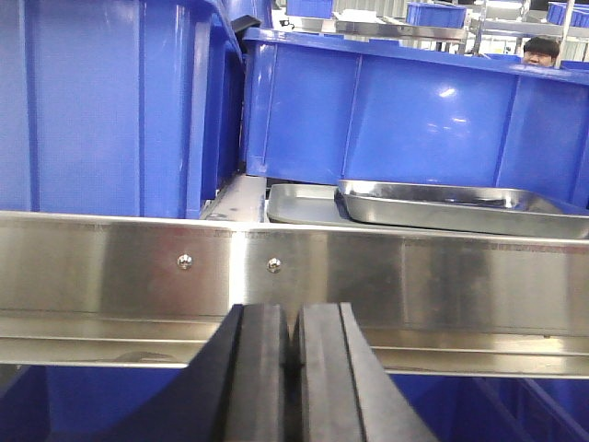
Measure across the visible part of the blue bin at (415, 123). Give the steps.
Actual span ≈ 15.5 cm
Edge pixels: (409, 181), (424, 50)
Span in the image = √((424 - 409)² + (181 - 50)²) = 132 px
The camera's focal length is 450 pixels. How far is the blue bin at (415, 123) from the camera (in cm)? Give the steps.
Depth = focal length · actual span / span in the image = 450 · 15.5 / 132 = 52.8 cm
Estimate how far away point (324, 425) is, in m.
0.072
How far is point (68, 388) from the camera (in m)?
0.869
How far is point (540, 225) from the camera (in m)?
0.398
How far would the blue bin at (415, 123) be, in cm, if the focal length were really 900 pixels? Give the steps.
Depth = focal length · actual span / span in the image = 900 · 15.5 / 132 = 105.7 cm
